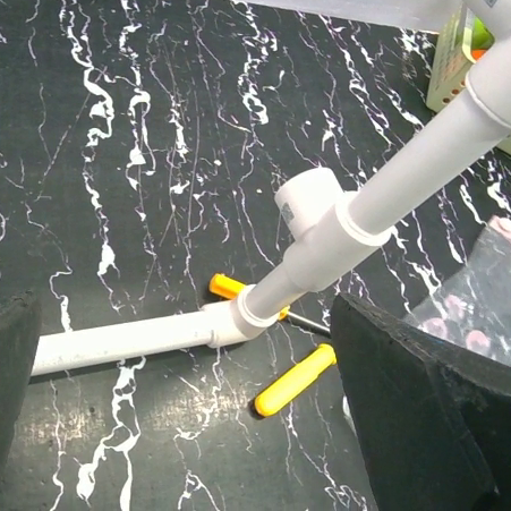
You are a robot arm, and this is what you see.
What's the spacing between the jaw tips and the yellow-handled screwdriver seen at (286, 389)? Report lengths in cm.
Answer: 25.0 cm.
